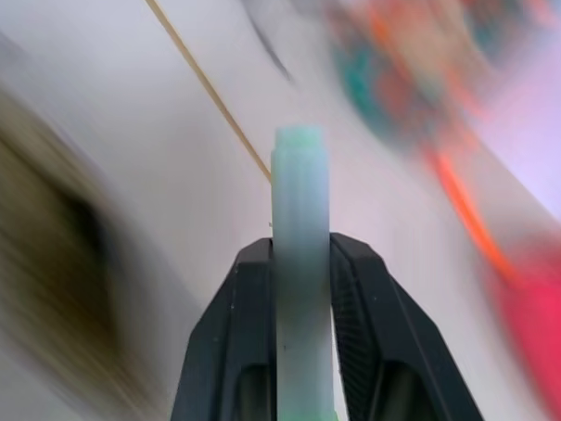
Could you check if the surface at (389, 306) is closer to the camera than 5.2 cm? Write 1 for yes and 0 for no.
0

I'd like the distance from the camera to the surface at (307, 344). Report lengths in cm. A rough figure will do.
9 cm or so.

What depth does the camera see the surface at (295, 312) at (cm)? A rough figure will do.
Its depth is about 9 cm.

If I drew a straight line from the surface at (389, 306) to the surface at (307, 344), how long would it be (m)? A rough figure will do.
Best guess: 0.03 m.

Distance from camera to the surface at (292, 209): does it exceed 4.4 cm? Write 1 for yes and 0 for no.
1

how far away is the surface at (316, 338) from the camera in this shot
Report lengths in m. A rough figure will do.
Somewhere near 0.09 m.

